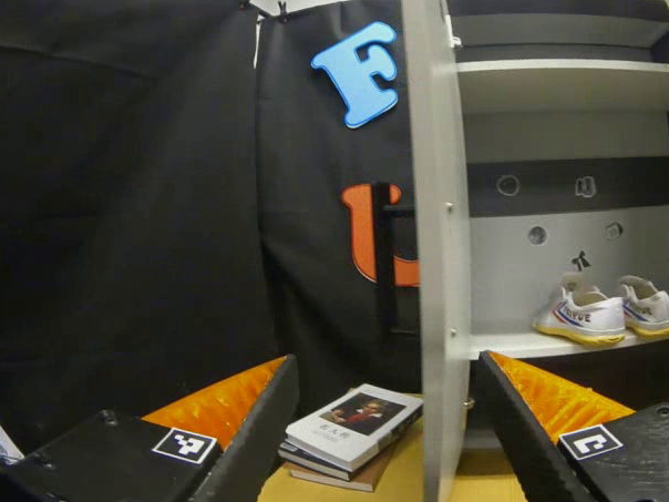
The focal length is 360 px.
Say whether the tall pale-grey shoe cabinet at <575, 85> is located less than 200mm from the camera that shot this. (Y/N) N
The spot at <345, 194> is how far from the camera, in mm? Reply in plain English. 956mm, roughly.
Now determine: the spot at <286, 160> or the spot at <127, 285>, which is farther from the camera? Reply in plain English. The spot at <286, 160> sits farther back.
